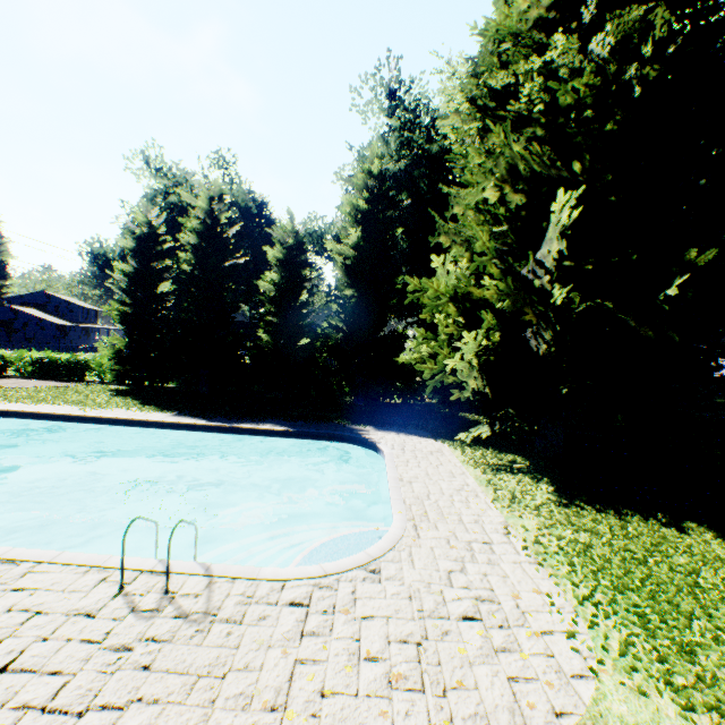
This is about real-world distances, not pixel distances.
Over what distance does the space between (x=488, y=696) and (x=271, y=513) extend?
976cm

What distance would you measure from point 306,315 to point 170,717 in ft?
70.7

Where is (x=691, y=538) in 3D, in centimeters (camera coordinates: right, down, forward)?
(729, 390, 803)

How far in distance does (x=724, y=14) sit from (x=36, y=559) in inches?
774

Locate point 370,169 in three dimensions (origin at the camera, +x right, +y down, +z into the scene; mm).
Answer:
(541, -12296, 23078)

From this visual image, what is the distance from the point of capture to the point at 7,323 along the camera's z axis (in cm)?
5541

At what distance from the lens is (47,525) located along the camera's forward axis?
11570mm

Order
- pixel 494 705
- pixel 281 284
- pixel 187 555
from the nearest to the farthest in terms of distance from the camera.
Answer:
pixel 494 705 → pixel 187 555 → pixel 281 284

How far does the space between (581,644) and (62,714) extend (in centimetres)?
605

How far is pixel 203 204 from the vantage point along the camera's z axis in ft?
75.9

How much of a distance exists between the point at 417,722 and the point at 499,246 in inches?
569

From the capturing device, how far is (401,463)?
12172 mm

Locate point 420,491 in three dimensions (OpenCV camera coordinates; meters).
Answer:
(1.59, 3.51, 9.90)

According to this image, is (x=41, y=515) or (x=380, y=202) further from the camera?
(x=380, y=202)

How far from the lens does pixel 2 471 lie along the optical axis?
636 inches

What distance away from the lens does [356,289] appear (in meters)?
22.8

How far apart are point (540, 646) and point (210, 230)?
25.2m

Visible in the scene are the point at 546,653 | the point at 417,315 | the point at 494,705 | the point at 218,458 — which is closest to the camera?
the point at 494,705

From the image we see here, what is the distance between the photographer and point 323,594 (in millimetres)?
5523

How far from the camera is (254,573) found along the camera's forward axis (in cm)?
583

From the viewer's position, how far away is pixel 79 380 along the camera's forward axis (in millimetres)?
26844

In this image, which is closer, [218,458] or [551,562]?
[551,562]

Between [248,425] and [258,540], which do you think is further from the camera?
[248,425]
